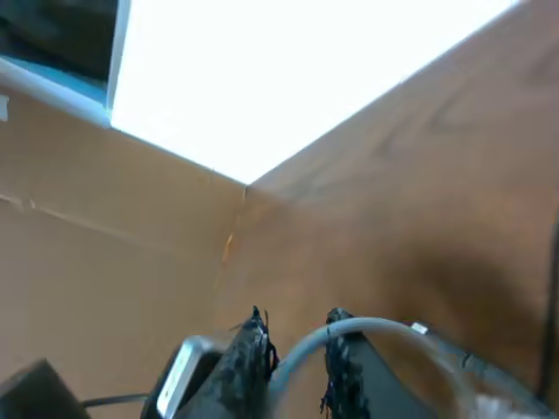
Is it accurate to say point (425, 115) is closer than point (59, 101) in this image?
Yes

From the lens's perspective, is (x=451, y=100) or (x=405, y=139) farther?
(x=405, y=139)

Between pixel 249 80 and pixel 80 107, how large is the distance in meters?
0.43

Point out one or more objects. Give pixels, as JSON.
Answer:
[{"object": "white cable", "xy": [372, 324]}]

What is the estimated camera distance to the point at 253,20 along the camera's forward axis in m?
0.48

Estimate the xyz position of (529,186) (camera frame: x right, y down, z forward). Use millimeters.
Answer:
(190, -17, 282)

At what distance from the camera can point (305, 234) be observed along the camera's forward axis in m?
0.58

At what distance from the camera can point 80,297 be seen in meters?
0.74

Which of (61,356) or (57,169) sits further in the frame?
(57,169)

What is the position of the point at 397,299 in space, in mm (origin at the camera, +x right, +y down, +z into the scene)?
(113, 86, 360)

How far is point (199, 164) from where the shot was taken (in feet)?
2.97

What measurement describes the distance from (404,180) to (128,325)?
62.5cm

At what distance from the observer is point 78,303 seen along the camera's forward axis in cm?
73.6

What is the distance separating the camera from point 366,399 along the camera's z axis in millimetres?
60

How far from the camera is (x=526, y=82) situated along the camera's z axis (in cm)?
31.8

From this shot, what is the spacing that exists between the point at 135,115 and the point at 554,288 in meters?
0.76

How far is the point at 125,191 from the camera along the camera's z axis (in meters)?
0.82

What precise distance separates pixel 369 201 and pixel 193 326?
21.10 inches
